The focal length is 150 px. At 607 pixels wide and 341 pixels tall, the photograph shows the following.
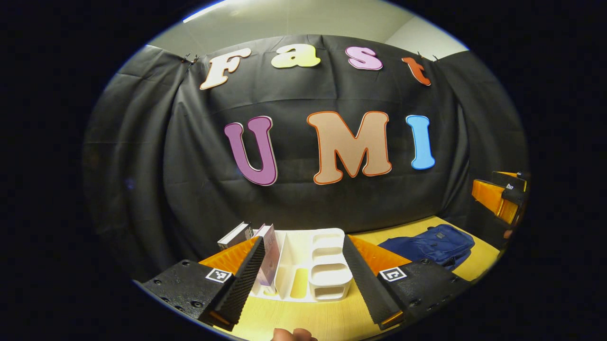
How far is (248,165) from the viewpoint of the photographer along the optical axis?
60.8 centimetres

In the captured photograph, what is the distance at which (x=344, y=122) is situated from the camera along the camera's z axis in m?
0.525

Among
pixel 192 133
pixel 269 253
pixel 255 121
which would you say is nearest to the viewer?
pixel 269 253

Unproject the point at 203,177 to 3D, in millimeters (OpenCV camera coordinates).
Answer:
(-478, 24, 616)

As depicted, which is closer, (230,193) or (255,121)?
(255,121)

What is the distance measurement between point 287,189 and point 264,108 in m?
0.394

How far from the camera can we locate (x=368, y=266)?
0.258 feet

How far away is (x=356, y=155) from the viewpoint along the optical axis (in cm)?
55.2

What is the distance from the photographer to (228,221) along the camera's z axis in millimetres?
670

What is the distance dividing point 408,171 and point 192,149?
101.3 cm

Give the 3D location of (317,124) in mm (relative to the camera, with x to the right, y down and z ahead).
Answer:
(51, -201, 523)

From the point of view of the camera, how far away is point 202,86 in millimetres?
566

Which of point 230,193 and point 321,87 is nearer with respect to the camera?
point 321,87

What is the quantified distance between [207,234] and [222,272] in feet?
2.450

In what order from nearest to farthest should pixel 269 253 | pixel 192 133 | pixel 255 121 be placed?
pixel 269 253
pixel 255 121
pixel 192 133

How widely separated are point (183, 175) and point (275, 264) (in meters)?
0.584

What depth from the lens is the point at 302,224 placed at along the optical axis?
66.6cm

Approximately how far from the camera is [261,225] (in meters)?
0.686

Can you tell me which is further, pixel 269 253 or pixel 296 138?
pixel 296 138

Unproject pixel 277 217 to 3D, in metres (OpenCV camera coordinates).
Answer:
(-0.121, 0.232, 0.668)

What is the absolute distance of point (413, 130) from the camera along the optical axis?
535mm

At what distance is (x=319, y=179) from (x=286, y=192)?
15.2cm

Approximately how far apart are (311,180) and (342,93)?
17.00 inches
